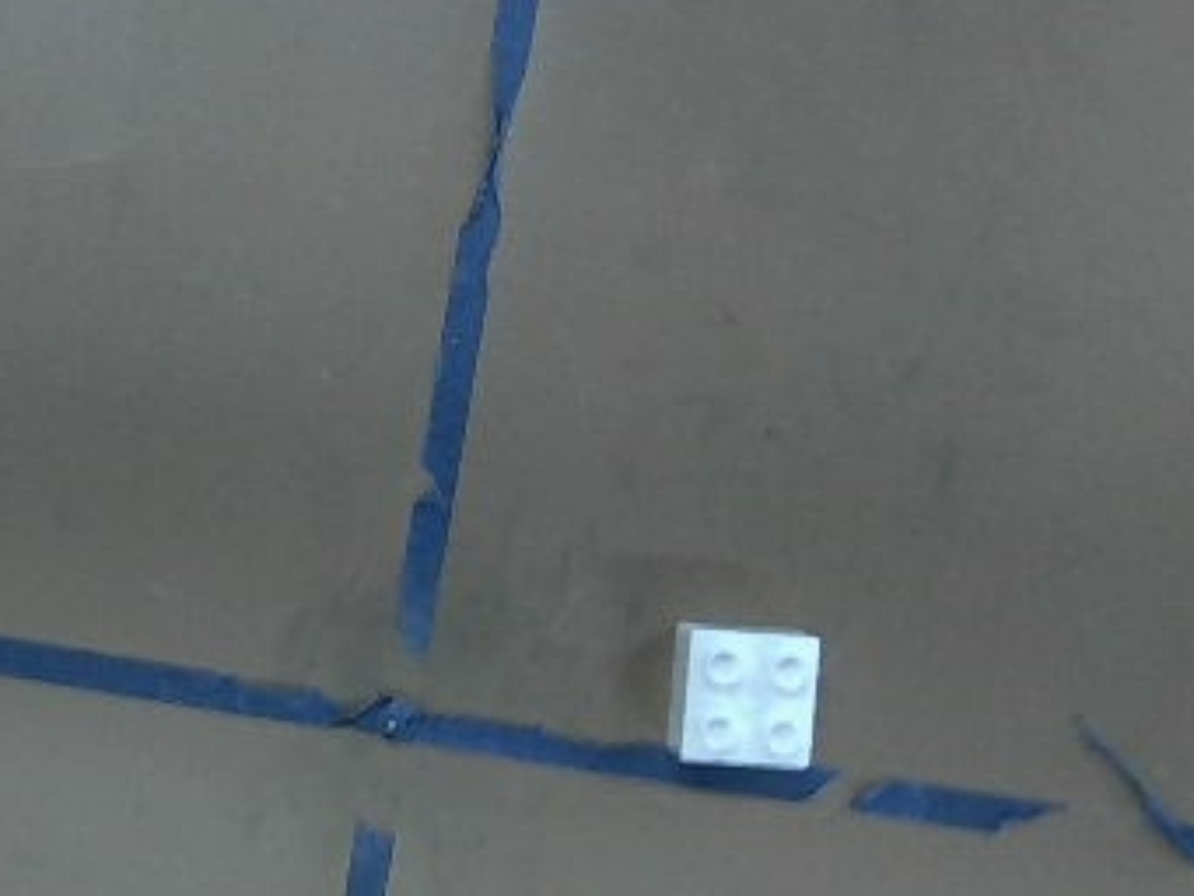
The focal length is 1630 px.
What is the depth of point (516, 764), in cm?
41.7
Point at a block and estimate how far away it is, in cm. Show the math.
Pixel: (747, 684)
Edges: (675, 692), (815, 702)
Apparent span = √((815 - 675)² + (702 - 692)²) = 140 px
Real span ≈ 3.4 cm
Distance from the camera = focal length × real span / apparent span = 1630 × 3.4 / 140 = 39.6 cm
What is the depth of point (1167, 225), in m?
0.411
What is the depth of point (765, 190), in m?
0.410
